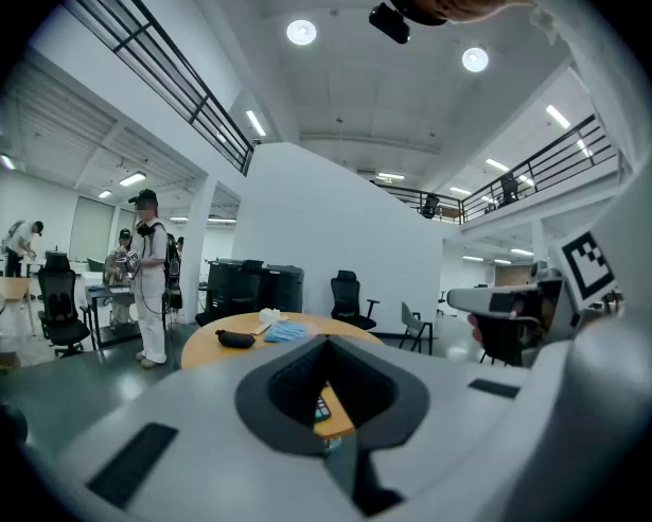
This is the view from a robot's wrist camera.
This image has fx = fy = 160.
At what distance from the camera does the spot at (212, 319) appear in meters? 1.37 meters
At what distance from the camera does the spot at (188, 302) appear in meters? 1.91 meters
At what distance from the camera does the spot at (460, 281) appear in meters? 4.91 meters
At what distance from the camera does the spot at (404, 288) appear in meters? 2.58 meters
At what distance from the camera does the spot at (333, 211) appear in meters? 2.70 meters
At what distance from the camera does the spot at (447, 232) appear in meters? 3.92 meters
